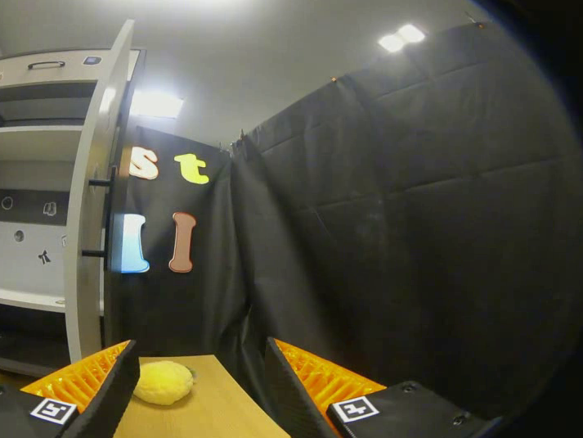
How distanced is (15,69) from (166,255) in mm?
1038

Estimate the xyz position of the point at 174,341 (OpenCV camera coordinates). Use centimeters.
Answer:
(-49.5, 64.7, 97.9)

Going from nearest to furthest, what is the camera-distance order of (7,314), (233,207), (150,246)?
(7,314)
(150,246)
(233,207)

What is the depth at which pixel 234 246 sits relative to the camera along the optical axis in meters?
1.324

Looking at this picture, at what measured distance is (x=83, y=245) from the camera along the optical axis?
242mm

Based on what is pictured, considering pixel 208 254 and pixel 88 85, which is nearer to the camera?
pixel 88 85

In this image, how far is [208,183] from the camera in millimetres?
1327

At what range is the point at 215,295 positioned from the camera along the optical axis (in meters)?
1.189

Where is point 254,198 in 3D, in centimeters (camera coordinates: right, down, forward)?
(-18.6, -11.9, 132.5)

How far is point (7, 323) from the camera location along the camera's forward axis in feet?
1.214

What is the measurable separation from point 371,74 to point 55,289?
1.445 meters

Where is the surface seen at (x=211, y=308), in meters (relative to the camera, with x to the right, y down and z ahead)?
(-0.370, 0.497, 1.156)

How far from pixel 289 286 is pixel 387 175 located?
65.8 centimetres

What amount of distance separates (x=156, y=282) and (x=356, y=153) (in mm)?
1010

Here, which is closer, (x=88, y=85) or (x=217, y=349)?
(x=88, y=85)

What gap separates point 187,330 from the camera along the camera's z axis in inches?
41.01

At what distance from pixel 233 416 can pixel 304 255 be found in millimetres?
753

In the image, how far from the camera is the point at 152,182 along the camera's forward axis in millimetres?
1042

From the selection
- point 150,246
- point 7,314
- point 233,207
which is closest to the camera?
point 7,314

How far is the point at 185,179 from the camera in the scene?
1206mm

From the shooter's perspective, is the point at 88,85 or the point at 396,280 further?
the point at 396,280

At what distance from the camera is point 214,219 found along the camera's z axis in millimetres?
1288

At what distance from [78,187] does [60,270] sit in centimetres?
60.1
